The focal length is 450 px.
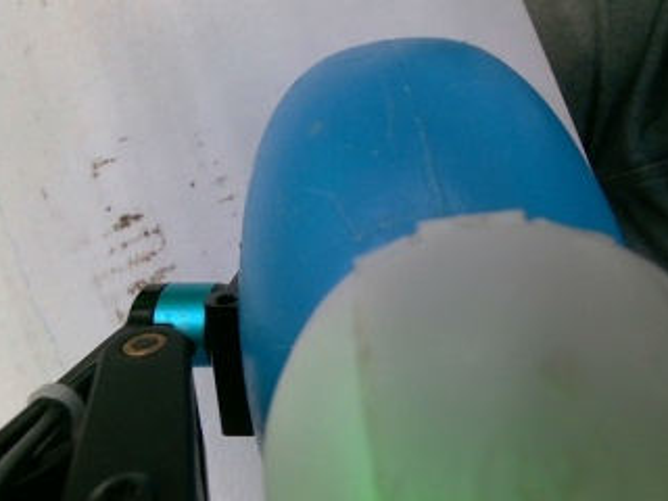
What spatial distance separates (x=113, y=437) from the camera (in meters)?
0.065

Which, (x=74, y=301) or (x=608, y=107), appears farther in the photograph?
(x=608, y=107)

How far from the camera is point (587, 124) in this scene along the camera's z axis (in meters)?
0.332

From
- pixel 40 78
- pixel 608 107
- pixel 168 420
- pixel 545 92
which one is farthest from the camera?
pixel 608 107

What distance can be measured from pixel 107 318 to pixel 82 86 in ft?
0.413

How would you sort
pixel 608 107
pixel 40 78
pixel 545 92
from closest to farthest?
1. pixel 545 92
2. pixel 40 78
3. pixel 608 107

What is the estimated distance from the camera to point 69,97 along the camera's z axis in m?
0.256

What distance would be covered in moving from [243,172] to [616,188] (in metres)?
0.276

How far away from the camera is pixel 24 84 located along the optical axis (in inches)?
10.15

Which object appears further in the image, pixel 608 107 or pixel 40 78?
pixel 608 107

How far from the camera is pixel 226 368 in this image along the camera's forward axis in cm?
10.0

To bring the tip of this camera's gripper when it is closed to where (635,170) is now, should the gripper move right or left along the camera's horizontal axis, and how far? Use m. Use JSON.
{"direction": "right", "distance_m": 0.203}

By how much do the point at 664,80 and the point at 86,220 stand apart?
378mm

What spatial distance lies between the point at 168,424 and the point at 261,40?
22.7 centimetres

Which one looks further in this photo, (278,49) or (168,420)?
(278,49)

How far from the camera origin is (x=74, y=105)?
256mm

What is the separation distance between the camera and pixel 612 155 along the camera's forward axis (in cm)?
32.5

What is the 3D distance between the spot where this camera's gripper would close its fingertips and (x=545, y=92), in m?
0.183

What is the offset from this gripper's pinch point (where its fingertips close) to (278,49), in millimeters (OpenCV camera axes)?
(-48, -116, 134)

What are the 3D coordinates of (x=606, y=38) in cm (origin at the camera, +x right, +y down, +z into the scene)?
(19.3, -15.0, 30.4)

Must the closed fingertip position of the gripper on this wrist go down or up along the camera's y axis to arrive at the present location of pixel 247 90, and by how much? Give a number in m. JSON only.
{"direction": "up", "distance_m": 0.093}

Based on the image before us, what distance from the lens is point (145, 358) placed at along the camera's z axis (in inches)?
3.29

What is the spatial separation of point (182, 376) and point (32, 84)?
0.823 ft

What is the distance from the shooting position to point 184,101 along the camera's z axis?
25.1 centimetres

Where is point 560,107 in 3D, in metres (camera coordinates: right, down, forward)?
(0.124, -0.078, 0.237)

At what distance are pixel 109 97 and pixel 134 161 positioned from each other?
0.124 ft

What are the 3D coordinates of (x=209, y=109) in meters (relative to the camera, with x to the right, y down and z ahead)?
(-0.066, -0.076, 0.249)
